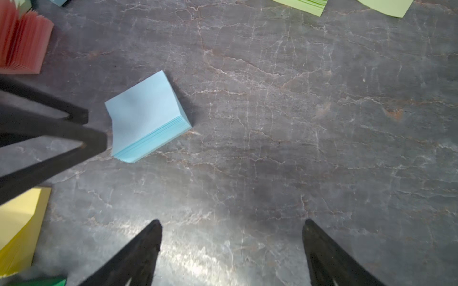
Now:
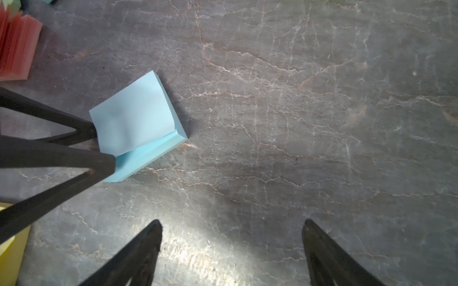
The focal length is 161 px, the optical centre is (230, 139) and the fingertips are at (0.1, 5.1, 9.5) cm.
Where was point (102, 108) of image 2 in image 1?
[117, 101]
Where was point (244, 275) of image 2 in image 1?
[238, 233]
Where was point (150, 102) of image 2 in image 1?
[159, 96]
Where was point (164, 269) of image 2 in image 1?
[173, 233]
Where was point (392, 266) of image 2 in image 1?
[347, 219]
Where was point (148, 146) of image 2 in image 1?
[157, 133]
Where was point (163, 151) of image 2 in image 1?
[170, 137]
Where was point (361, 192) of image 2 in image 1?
[325, 166]
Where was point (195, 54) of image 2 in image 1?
[197, 58]
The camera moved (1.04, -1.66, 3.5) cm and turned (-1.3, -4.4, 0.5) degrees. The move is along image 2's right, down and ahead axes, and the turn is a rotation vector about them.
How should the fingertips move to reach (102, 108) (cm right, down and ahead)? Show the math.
In image 1: (117, 101)
Lens distortion: small
With the camera's turn undone = (117, 101) rotated by (1.3, 4.4, -0.5) degrees = (134, 100)
Shift in x = 134 - 102 = 32 px
Pixels from centre = 134 - 230 = -96 px
Depth = (focal length * move right - pixels from centre * move ahead) / shift = (161 * 1.04 - (-96) * 3.5) / 32 = (167.44 - (-336)) / 32 = 503.44 / 32 = 15.7 cm
Right of the camera ≈ -12.5 cm
Down from the camera ≈ -2.7 cm
From the fingertips = (right, down, depth) - fingertips = (-12.5, -2.7, 15.7) - (0.1, 5.1, 9.5) = (-12.6, -7.8, 6.2) cm
Between the fingers? no
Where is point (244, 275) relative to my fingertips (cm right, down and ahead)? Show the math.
In image 1: (238, 233)
Lens distortion: small
With the camera's turn undone = (238, 233) rotated by (1.3, 4.4, -0.5) degrees = (251, 229)
Shift in y = 229 - 275 = -46 px
Pixels from centre = 229 - 139 = 90 px
Depth = (focal length * move down - pixels from centre * move ahead) / shift = (161 * (-1.66) - 90 * 3.5) / (-46) = (-267.26 - 315) / (-46) = -582.26 / (-46) = 12.7 cm
Right of the camera ≈ 1.2 cm
Down from the camera ≈ 10.1 cm
From the fingertips = (right, down, depth) - fingertips = (1.2, 10.1, 12.7) - (0.1, 5.1, 9.5) = (1.1, 5.0, 3.2) cm
Between the fingers? no
